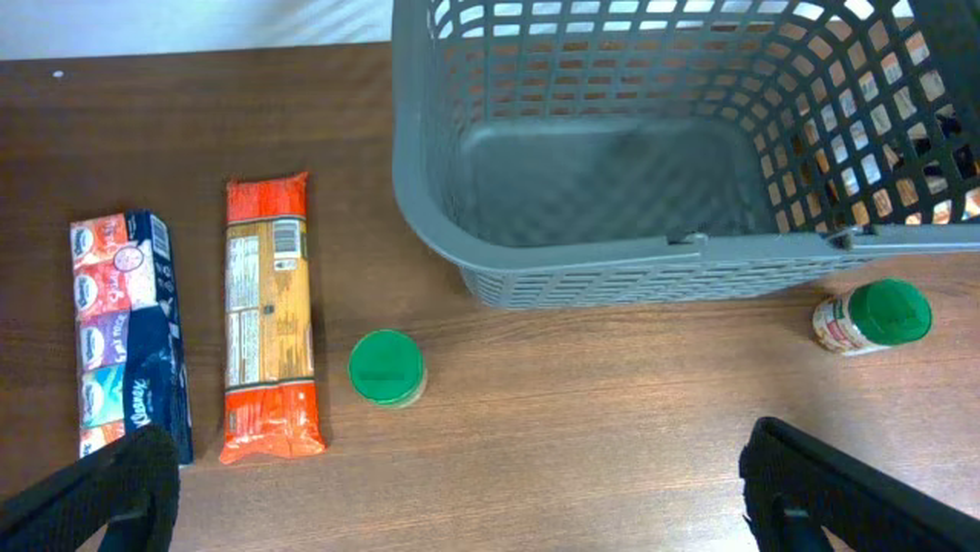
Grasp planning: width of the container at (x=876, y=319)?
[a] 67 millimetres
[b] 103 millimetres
a
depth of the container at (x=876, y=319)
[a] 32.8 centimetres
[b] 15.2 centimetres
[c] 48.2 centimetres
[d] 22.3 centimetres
c
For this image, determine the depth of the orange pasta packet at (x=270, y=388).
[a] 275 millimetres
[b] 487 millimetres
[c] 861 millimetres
b
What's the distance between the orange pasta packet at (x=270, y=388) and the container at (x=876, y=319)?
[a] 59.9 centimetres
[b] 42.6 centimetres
a
